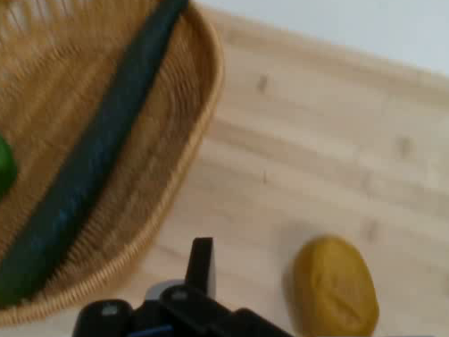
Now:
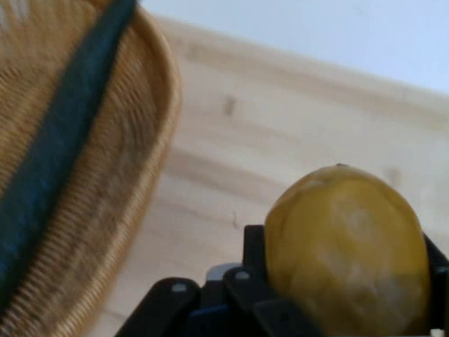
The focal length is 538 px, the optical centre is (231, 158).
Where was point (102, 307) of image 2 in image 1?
[153, 242]
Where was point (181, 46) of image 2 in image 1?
[220, 32]
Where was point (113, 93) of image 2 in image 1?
[162, 70]
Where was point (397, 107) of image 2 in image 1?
[410, 87]
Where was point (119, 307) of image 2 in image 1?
[168, 243]
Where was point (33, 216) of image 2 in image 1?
[100, 163]
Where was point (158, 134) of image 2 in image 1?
[203, 100]
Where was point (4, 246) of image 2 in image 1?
[77, 185]
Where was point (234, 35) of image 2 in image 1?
[266, 23]
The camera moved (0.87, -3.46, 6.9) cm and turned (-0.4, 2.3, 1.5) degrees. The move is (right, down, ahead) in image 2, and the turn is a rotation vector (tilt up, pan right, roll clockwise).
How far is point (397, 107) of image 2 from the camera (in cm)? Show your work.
In image 1: (410, 87)
Lens distortion: small
With the camera's turn undone = (410, 87) rotated by (0.4, -2.3, -1.5) degrees = (385, 80)
Disparity in y = 80 - 107 = -27 px
Pixels from centre = 80 - 158 = -78 px
Depth = (focal length × move down - pixels from centre × move ahead) / disparity = (538 × (-3.46) - (-78) × 6.9) / (-27) = (-1861.48 - (-538.2)) / (-27) = -1323.28 / (-27) = 49.0 cm
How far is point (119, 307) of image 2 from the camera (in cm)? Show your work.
In image 1: (168, 243)
Lens distortion: small
With the camera's turn undone = (168, 243) rotated by (0.4, -2.3, -1.5) degrees = (148, 242)
Disparity in y = 242 - 307 = -65 px
Pixels from centre = 242 - 158 = 84 px
Depth = (focal length × move down - pixels from centre × move ahead) / disparity = (538 × (-3.46) - 84 × 6.9) / (-65) = (-1861.48 - 579.6) / (-65) = -2441.08 / (-65) = 37.6 cm
